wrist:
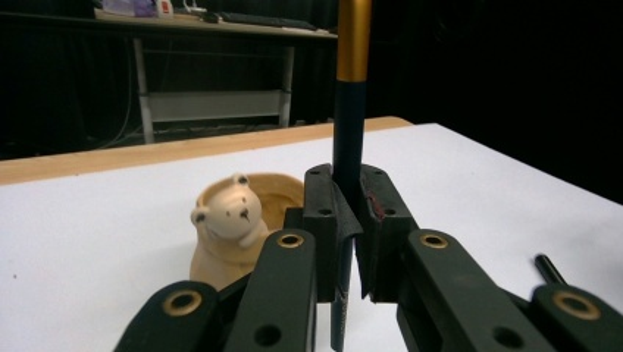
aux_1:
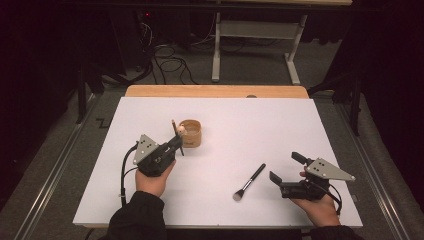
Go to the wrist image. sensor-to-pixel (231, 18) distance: 1.28 metres
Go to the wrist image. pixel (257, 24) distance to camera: 1.30 metres
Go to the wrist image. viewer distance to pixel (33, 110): 1.34 metres
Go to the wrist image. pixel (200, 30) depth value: 1.00 metres
